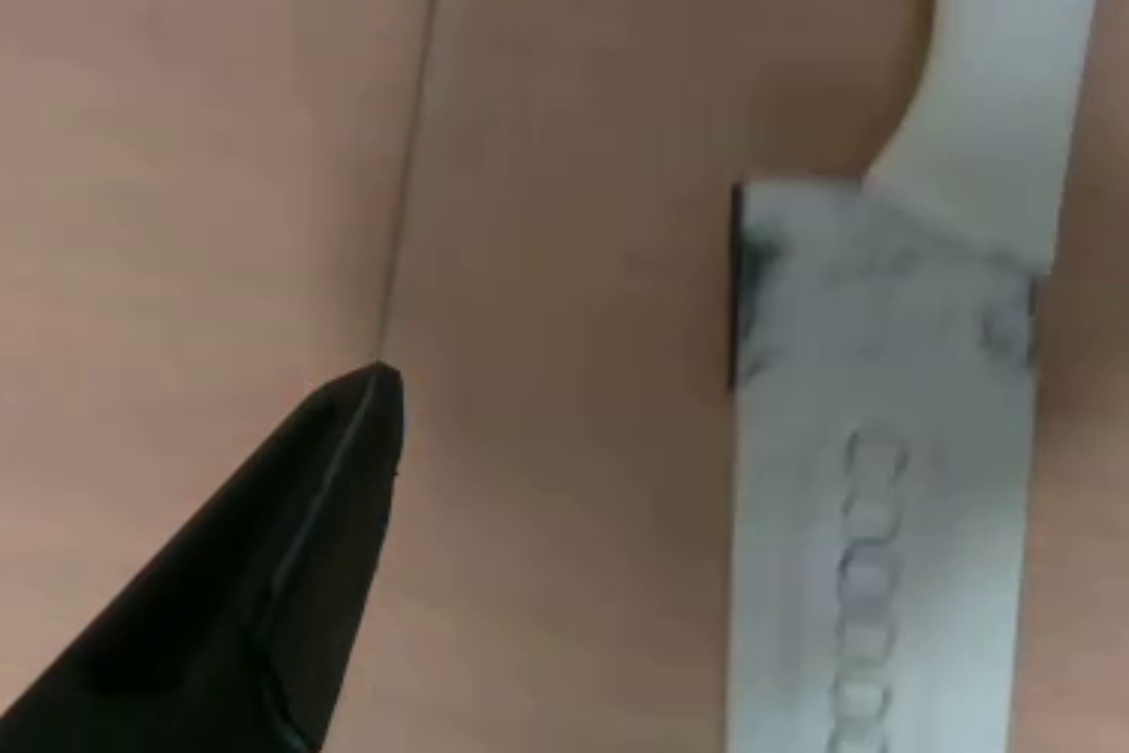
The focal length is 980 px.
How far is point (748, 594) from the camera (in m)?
0.16
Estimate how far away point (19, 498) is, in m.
0.17
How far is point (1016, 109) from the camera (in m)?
0.15
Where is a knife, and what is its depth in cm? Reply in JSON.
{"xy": [889, 263], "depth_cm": 15.1}
